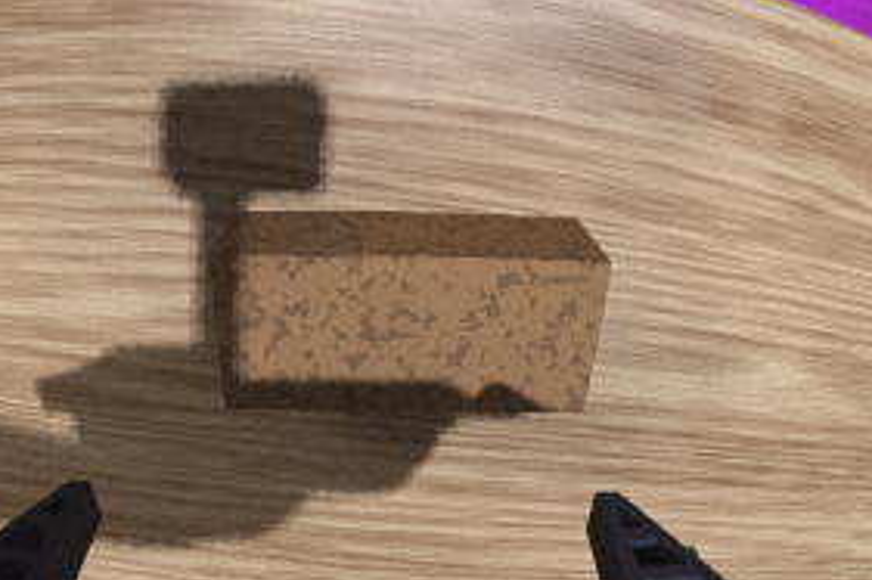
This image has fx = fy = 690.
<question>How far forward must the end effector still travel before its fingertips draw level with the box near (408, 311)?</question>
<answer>68 mm</answer>
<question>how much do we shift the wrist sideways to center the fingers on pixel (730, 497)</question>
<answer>162 mm right</answer>
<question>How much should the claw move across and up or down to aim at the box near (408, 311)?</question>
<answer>14 mm right and 8 mm up</answer>
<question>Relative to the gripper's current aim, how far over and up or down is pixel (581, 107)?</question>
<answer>67 mm right and 59 mm up</answer>
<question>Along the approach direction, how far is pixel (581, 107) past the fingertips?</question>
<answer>108 mm</answer>
